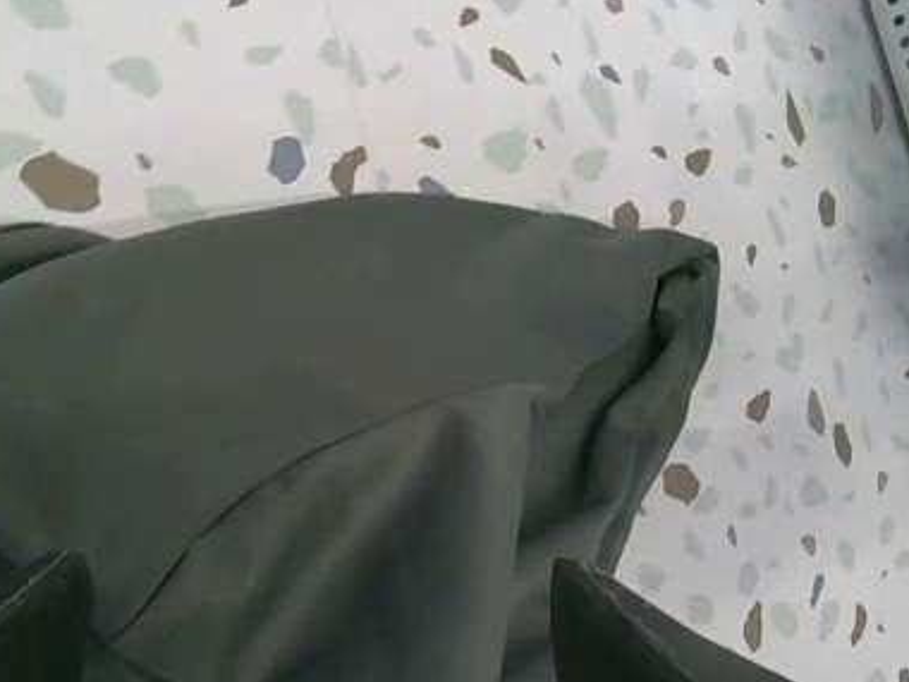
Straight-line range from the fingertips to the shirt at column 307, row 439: 10.2 centimeters.
